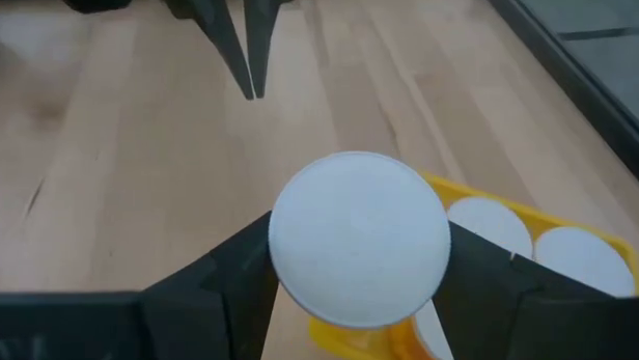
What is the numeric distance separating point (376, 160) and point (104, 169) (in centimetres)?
25.4

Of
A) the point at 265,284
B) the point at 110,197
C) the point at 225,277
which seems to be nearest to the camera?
the point at 225,277

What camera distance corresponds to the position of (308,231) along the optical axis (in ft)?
0.27

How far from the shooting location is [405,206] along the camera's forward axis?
3.31 inches

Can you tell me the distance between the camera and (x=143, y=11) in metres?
0.39

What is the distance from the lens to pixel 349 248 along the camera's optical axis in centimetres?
8.0

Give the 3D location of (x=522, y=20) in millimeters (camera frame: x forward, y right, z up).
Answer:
(391, 236, 186)

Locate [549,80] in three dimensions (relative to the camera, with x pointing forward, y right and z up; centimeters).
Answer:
(35.2, 24.0, 10.4)

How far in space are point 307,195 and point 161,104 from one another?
0.27m

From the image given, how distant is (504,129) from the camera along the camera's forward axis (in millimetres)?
310

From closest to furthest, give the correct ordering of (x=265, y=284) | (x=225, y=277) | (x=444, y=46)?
1. (x=225, y=277)
2. (x=265, y=284)
3. (x=444, y=46)

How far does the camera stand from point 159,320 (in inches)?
1.59

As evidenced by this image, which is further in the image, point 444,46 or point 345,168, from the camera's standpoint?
point 444,46

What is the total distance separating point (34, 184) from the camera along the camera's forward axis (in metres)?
0.25

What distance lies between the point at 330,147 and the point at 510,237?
0.15 metres

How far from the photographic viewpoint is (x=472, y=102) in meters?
0.33

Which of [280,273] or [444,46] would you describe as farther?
[444,46]

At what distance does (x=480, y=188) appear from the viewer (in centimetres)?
27.2

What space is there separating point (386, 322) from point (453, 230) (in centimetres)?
3.2

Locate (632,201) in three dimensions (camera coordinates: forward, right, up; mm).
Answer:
(271, 251, -18)

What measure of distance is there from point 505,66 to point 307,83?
8.49 inches
